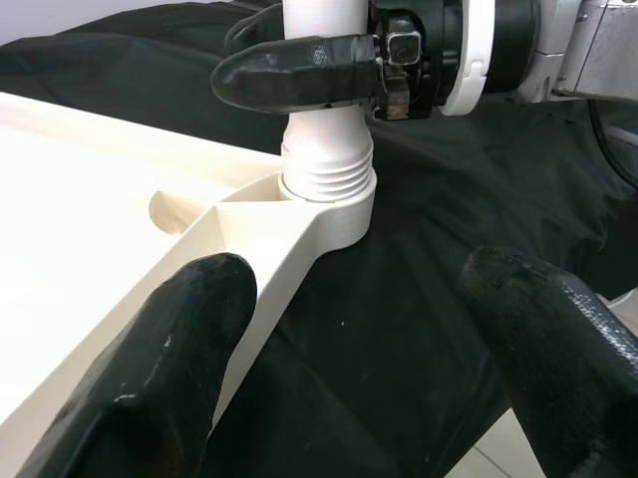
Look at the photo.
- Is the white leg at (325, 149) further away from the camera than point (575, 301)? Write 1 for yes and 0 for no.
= 1
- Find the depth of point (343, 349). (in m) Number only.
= 0.20
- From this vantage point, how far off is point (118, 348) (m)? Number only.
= 0.06
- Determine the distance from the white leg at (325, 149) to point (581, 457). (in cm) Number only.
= 15
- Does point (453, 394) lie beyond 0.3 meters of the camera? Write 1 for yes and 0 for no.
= 0
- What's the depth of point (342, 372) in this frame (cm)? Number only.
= 19
